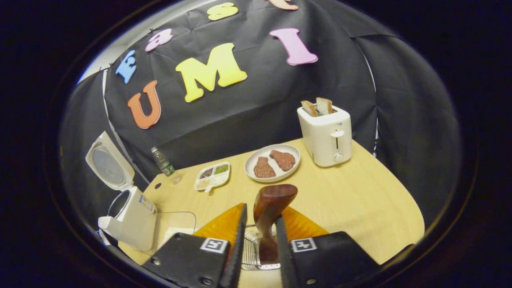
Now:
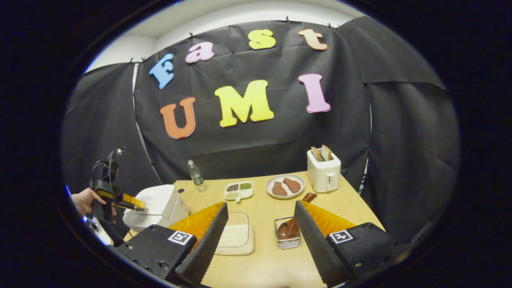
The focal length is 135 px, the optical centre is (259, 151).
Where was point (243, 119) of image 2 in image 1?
[210, 87]
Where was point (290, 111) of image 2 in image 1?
[267, 67]
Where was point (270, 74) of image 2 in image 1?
[236, 37]
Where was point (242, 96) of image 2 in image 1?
[205, 63]
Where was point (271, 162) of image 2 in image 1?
[254, 134]
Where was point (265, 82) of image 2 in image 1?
[230, 44]
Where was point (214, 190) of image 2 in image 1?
[188, 179]
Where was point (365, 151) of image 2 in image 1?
[373, 110]
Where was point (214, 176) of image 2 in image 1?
[192, 162]
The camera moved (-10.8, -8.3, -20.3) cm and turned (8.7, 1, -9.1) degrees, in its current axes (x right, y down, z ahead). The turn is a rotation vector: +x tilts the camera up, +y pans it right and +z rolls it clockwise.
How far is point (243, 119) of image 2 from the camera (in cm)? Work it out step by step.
In image 1: (210, 87)
Lens distortion: too large to triangulate
Depth by eye ≈ 85.2 cm
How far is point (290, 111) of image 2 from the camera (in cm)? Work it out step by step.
In image 1: (267, 67)
Lens distortion: too large to triangulate
Depth by eye ≈ 81.8 cm
